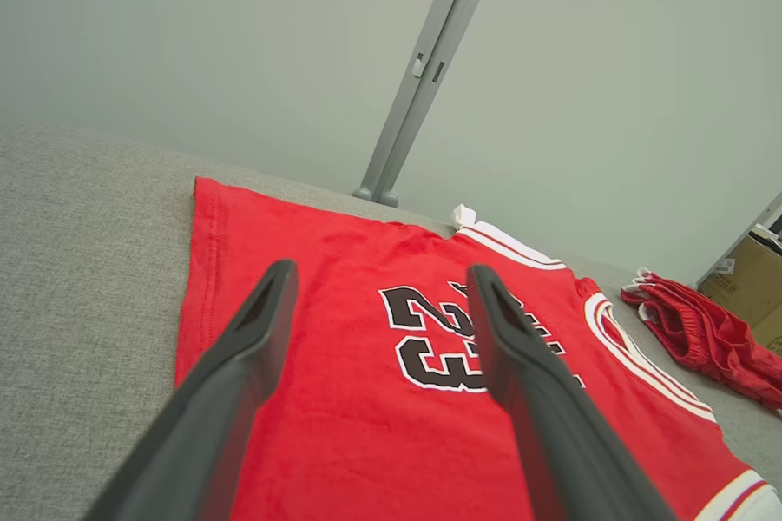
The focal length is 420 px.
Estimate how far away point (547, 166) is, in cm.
85.1
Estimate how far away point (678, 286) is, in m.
0.464
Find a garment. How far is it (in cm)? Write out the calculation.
Location: (706, 336)
Edges: (699, 371), (736, 317)
Size in pixels = √((736 - 699)² + (371 - 317)²) = 65 px
Actual size ≈ 6.5 cm
Depth = focal length · actual size / size in pixels = 420 · 6.5 / 65 = 42.0 cm
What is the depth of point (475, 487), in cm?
21.7
